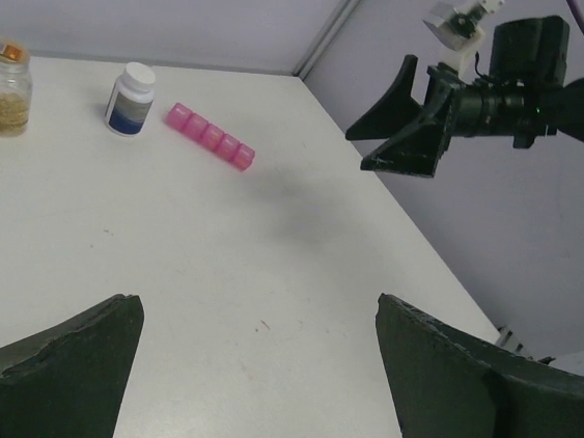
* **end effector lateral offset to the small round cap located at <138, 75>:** left: 6 in
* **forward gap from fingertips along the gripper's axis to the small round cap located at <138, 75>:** 16 in
